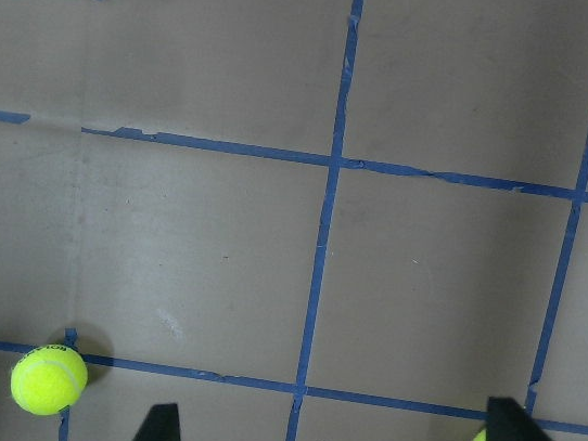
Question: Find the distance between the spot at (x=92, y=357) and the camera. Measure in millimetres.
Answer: Somewhere near 527 millimetres.

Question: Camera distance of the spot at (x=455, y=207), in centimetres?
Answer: It's 49.0 centimetres away.

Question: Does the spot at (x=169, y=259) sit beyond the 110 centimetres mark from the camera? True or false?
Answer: False.

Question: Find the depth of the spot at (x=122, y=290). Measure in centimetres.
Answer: I'd estimate 51.6 centimetres.

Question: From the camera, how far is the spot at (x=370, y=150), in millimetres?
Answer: Around 485 millimetres.

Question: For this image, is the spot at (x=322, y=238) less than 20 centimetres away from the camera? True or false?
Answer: False.

